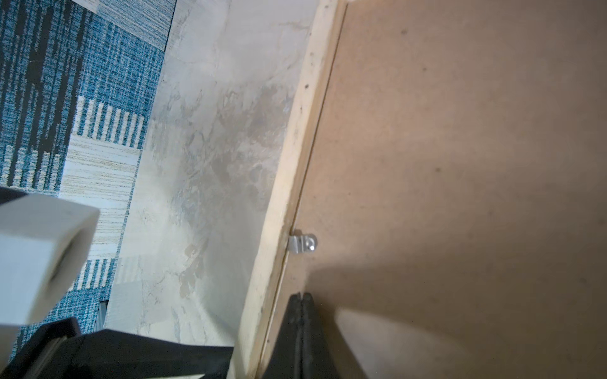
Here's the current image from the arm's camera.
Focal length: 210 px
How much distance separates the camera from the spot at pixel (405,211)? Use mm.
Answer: 80 millimeters
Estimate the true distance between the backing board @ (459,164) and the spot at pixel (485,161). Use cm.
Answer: 0.6 centimeters
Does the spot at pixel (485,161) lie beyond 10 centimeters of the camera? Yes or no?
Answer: no
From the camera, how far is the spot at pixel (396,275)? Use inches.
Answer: 3.2 inches
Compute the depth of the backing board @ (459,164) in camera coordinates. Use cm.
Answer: 6.9 centimeters
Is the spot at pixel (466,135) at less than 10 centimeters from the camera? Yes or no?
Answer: yes
